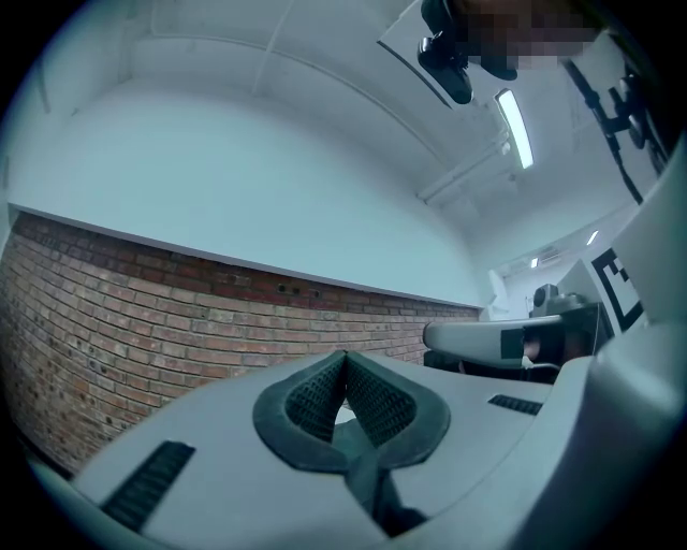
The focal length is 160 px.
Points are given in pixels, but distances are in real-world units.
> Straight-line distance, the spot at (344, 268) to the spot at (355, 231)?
28.7 cm
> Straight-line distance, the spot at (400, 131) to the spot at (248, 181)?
162.6 cm
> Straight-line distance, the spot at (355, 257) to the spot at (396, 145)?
152.9 cm
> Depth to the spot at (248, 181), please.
69.9 cm
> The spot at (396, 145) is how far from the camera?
147.4 cm
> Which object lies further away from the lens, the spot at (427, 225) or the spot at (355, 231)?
the spot at (427, 225)
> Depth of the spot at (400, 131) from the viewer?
132.5 cm
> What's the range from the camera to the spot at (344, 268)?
86.2 cm
